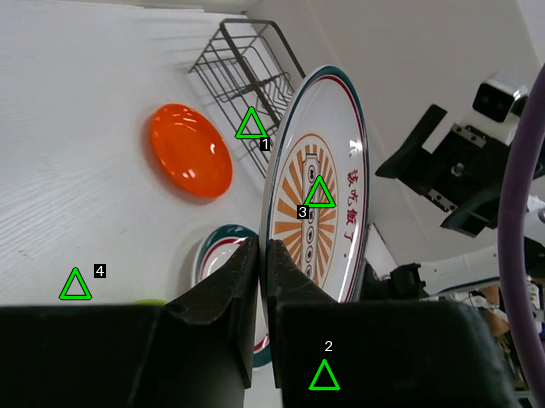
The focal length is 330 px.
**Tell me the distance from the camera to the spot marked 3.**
About 17.9 cm

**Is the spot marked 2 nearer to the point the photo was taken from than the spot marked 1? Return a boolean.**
True

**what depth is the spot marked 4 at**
About 30.6 cm

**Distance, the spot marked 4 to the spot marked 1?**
About 47.3 cm

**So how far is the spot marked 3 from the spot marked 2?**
About 15.3 cm

